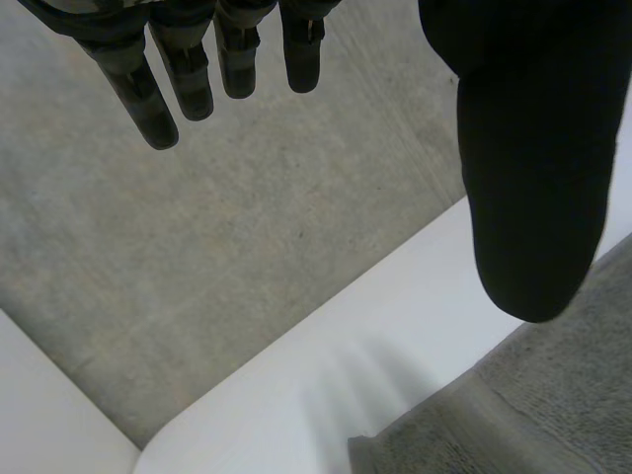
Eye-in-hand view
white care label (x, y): not in the image
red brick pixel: not in view
